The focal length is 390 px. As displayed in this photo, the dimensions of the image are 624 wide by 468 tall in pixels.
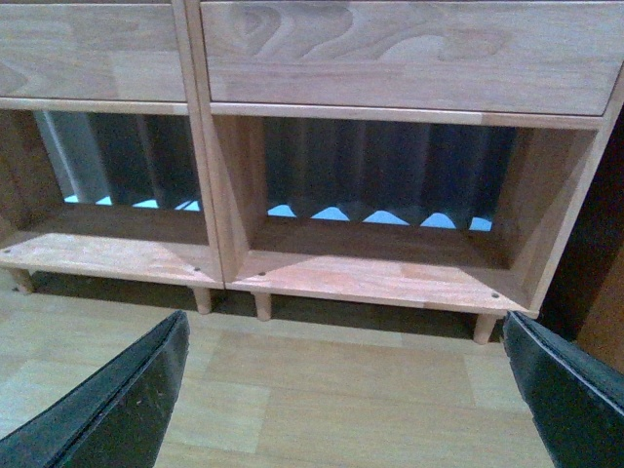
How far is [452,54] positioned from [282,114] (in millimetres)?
242

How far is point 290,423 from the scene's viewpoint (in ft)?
2.142

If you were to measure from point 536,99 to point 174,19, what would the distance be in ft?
1.630

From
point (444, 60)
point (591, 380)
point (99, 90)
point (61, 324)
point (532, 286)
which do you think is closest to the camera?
point (591, 380)

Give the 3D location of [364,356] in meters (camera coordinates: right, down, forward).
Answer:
(0.103, 0.234, 0.769)

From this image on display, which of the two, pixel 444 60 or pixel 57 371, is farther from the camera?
pixel 57 371

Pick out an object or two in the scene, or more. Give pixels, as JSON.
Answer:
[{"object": "darker cabinet", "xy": [597, 292]}]

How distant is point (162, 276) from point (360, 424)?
1.543 feet

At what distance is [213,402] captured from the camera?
686 millimetres

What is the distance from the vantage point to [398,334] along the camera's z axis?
2.655 feet

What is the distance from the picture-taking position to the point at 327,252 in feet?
2.872

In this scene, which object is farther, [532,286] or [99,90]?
[532,286]

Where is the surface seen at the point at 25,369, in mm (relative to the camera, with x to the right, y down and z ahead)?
(-549, 251, 738)

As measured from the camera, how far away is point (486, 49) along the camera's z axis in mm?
488

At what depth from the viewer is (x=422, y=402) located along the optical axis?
2.251ft

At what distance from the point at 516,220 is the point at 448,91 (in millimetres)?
393

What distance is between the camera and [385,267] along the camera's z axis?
83.1 cm

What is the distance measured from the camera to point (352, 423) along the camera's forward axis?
2.143ft
